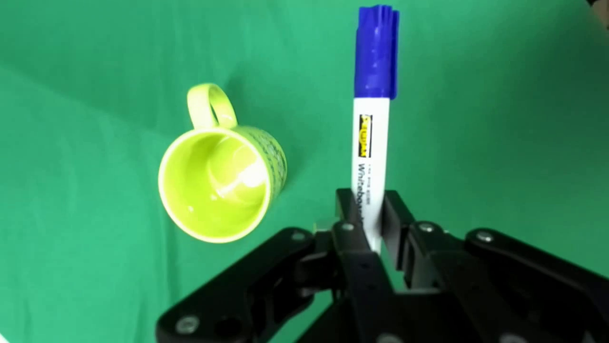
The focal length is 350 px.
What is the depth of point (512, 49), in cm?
30.8
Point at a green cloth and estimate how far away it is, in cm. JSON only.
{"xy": [497, 165], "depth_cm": 32.8}
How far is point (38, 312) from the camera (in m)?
0.41
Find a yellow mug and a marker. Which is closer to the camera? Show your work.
Yellow mug: pixel (222, 170), depth ≈ 34.6 cm
Marker: pixel (379, 18), depth ≈ 14.6 cm
Compare the depths: 14.6 < 34.6
Closer: marker
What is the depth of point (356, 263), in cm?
9.9
